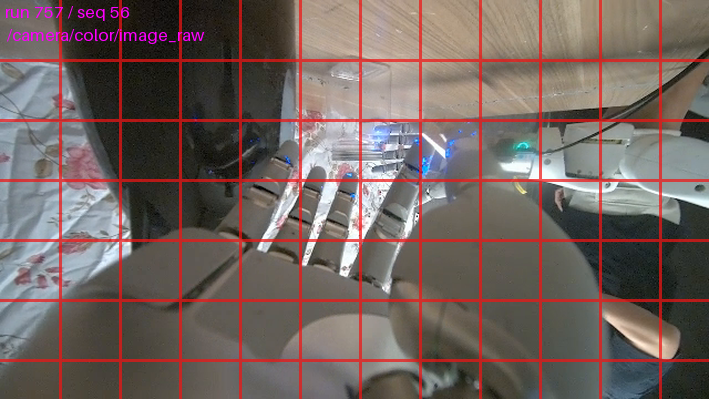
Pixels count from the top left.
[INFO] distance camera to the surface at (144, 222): 6.5 inches.
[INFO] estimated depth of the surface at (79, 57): 5.7 inches.
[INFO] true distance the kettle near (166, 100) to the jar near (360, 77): 11.5 inches.
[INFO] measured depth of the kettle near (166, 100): 6.1 inches.
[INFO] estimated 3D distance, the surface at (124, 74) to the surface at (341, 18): 7.0 inches.
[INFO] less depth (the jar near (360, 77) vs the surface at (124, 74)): The surface at (124, 74).
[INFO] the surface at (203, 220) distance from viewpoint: 7.4 inches.
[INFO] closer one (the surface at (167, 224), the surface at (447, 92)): The surface at (167, 224).
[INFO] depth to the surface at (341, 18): 9.2 inches.
